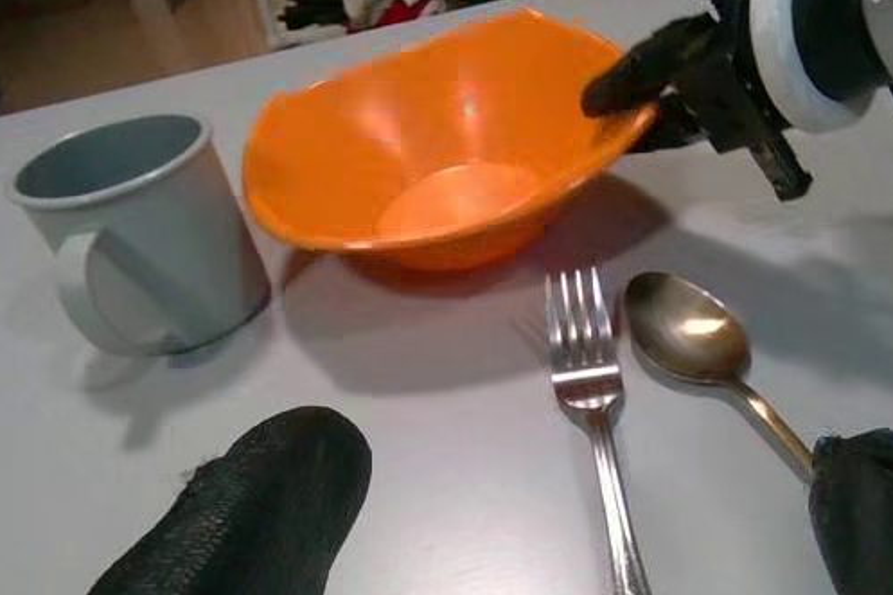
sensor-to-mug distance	0.273 meters
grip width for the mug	0.076 meters
